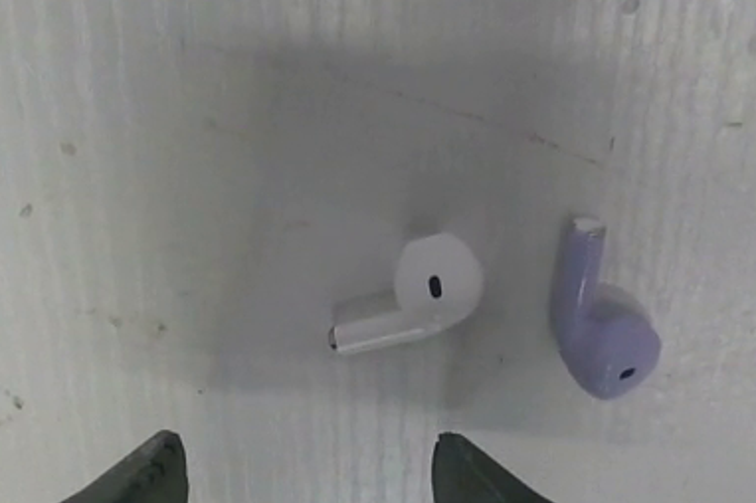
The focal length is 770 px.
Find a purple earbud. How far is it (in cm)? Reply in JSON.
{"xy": [606, 339], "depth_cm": 13.6}
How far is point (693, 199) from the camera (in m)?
0.129
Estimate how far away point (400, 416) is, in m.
0.160
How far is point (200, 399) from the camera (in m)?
0.167
